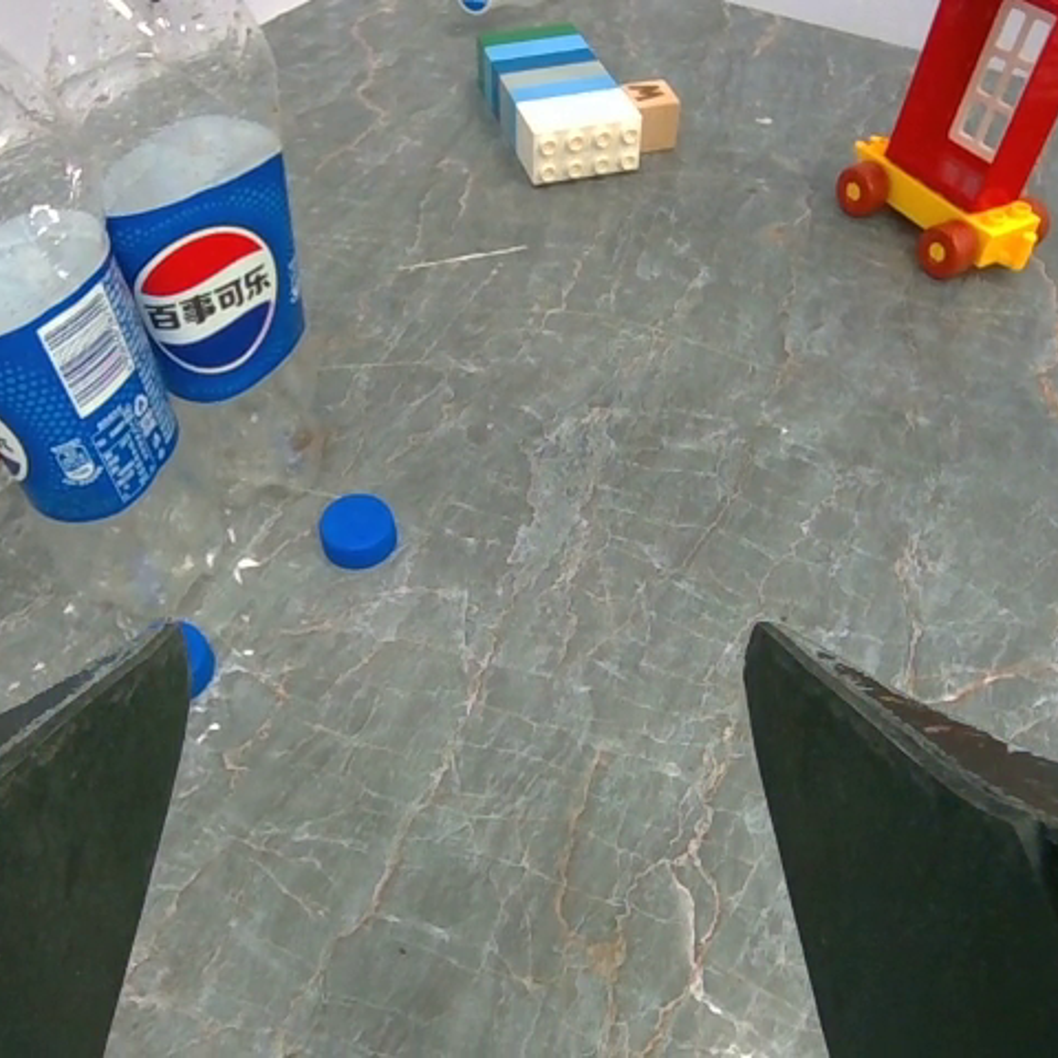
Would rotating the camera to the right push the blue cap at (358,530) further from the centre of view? yes
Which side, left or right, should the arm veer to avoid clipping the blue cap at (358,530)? right
